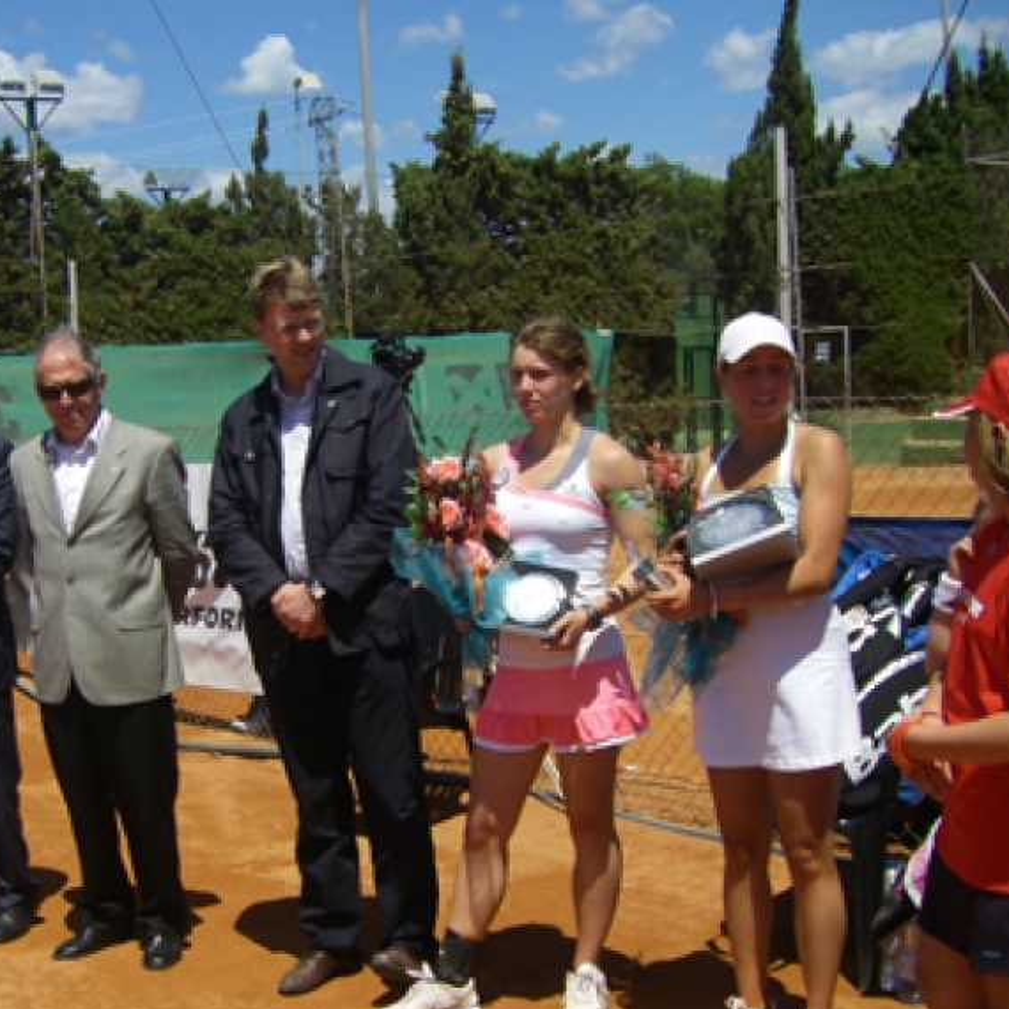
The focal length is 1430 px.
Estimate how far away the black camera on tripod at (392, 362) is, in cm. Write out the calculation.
Edge pixels: (365, 336), (418, 369)
Real size ≈ 25.4 cm
Apparent size = √((418 − 365)² + (369 − 336)²) = 62 px
Distance = focal length × real size ÷ apparent size = 1430 × 25.4 ÷ 62 = 585.8 cm
